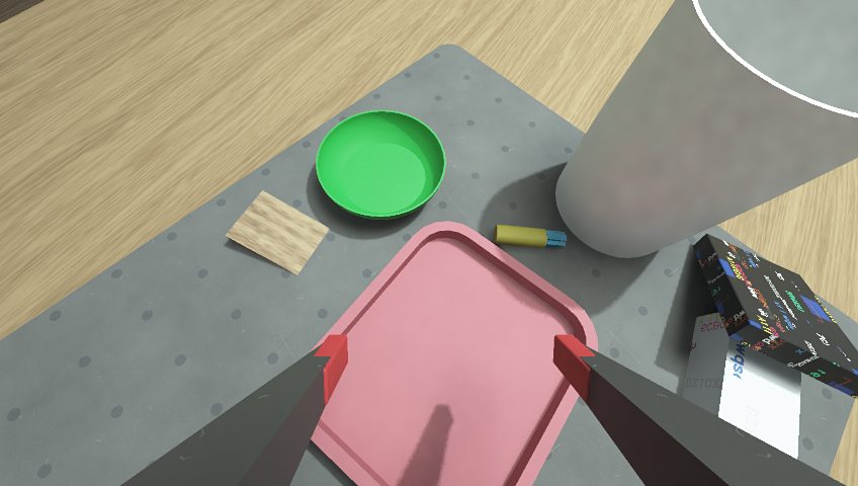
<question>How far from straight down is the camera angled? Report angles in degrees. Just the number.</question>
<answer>23</answer>
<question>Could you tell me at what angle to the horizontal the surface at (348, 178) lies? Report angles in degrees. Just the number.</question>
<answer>0</answer>
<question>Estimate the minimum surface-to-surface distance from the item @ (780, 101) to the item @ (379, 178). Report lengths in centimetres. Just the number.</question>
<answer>9.3</answer>
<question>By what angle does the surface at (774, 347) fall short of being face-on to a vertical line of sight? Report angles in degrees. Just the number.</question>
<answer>63</answer>
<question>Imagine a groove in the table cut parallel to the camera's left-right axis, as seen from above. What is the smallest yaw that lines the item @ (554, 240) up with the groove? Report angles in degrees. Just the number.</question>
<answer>5</answer>
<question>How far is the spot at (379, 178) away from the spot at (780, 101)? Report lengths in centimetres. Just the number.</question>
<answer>22.2</answer>
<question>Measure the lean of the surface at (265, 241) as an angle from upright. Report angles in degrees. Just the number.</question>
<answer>78</answer>
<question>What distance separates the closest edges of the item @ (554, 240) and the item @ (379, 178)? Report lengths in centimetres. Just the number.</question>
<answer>5.2</answer>
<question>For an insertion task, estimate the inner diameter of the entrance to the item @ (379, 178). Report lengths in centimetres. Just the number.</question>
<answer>9.4</answer>
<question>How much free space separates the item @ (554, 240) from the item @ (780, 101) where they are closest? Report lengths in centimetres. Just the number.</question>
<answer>1.1</answer>
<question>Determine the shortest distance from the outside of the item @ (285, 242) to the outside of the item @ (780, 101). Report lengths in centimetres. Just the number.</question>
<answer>18.3</answer>
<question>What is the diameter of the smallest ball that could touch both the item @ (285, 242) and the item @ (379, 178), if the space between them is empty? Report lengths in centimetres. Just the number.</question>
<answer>2.1</answer>
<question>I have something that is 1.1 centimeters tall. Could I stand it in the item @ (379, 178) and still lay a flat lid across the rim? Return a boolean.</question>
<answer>True</answer>
